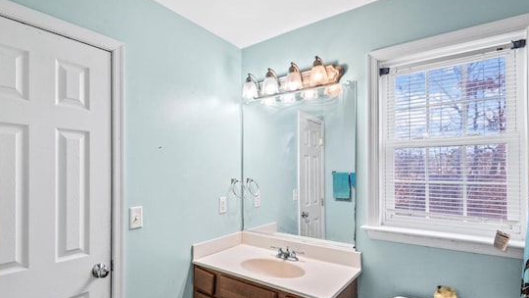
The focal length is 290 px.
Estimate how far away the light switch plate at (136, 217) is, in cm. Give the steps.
Endpoints: (135, 206), (136, 229)
Real size ≈ 12.8 cm
Size in the image = sqrt((136 - 135)^2 + (229 - 206)^2) = 23 px
Depth = focal length * real size / size in the image = 290 * 12.8 / 23 = 161.4 cm
